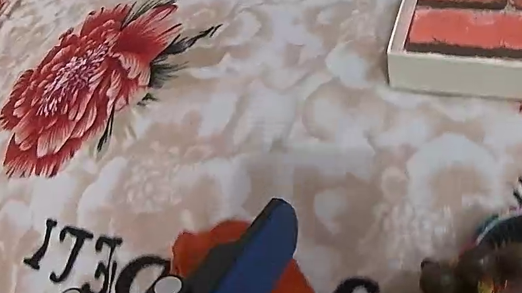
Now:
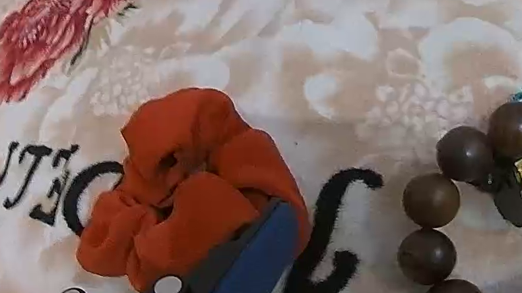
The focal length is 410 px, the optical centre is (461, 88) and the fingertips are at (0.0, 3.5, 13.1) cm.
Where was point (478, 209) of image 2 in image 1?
out of view
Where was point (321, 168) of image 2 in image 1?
[332, 278]
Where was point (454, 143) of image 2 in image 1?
[431, 274]
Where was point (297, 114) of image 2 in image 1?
[310, 230]
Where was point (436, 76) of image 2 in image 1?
[422, 196]
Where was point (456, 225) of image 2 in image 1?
out of view
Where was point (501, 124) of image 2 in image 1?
[466, 262]
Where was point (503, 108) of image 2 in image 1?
[468, 250]
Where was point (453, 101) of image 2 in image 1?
[436, 220]
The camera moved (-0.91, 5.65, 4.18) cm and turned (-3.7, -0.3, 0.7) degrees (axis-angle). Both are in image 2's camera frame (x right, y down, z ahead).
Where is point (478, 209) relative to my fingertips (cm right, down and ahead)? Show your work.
Match in image 1: out of view, so can't triangulate
Depth: about 15.5 cm
Right of the camera = (x - centre x) * depth / focal length = (478 - 461) * 15.5 / 410 = 0.6 cm
Down from the camera = (y - centre y) * depth / focal length = (209 - 88) * 15.5 / 410 = 4.6 cm
Offset = (right, down, depth) - fingertips = (0.6, 4.6, 15.5) - (0.0, 3.5, 13.1) = (0.6, 1.1, 2.4) cm
Between the fingers? no
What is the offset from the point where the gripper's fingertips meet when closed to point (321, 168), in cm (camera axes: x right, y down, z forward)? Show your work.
Match in image 1: (332, 278)
Lens distortion: too large to triangulate
Depth: about 16.2 cm
Right of the camera: about -5.9 cm
Down from the camera: about 3.4 cm
Offset = (right, down, depth) - fingertips = (-5.9, 3.4, 16.2) - (0.0, 3.5, 13.1) = (-5.9, -0.1, 3.1) cm
Between the fingers? no
